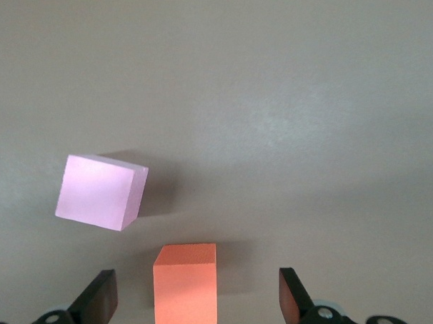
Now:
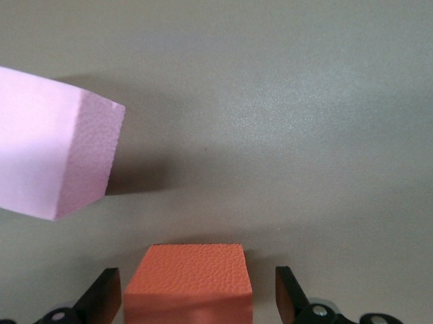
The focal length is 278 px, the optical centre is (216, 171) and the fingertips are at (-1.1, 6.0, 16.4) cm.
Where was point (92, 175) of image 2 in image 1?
[133, 207]
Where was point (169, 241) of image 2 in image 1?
[174, 242]
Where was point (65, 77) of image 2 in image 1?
[114, 151]
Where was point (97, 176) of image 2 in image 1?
[135, 207]
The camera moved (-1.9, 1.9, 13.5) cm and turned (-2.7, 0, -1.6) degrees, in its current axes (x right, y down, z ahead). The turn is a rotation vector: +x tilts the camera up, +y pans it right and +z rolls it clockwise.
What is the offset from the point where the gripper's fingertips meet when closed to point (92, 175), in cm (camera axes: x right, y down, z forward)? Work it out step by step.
Same point in image 1: (133, 207)
Lens distortion: small
Corrected for the turn = (133, 207) rotated by (2.7, 0, 1.6) degrees = (133, 191)
Disparity in x = 133 - 92 = 41 px
Pixels from centre = 133 - 216 = -83 px
Depth = (focal length * move right - pixels from centre * move ahead) / disparity = (278 * (-1.9) - (-83) * 13.5) / 41 = (-528.2 - (-1120.5)) / 41 = 592.3 / 41 = 14.4 cm
Right of the camera = (x - centre x) * depth / focal length = (92 - 216) * 14.4 / 278 = -6.4 cm
Down from the camera = (y - centre y) * depth / focal length = (175 - 171) * 14.4 / 278 = 0.2 cm
Offset = (right, down, depth) - fingertips = (-6.4, 0.2, 14.4) - (-1.1, 6.0, 16.4) = (-5.3, -5.8, -2.0) cm
Between the fingers? no
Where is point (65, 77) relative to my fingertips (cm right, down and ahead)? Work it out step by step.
Same point in image 1: (114, 151)
Lens distortion: small
Corrected for the turn = (114, 151) rotated by (2.7, 0, 1.6) degrees = (114, 135)
Disparity in y = 135 - 77 = 58 px
Pixels from centre = 135 - 171 = -36 px
Depth = (focal length * move down - pixels from centre * move ahead) / disparity = (278 * 1.9 - (-36) * 13.5) / 58 = (528.2 - (-486)) / 58 = 1014.2 / 58 = 17.5 cm
Right of the camera ~ -9.7 cm
Down from the camera ~ -6.0 cm
Offset = (right, down, depth) - fingertips = (-9.7, -6.0, 17.5) - (-1.1, 6.0, 16.4) = (-8.6, -12.0, 1.1) cm
Between the fingers? no
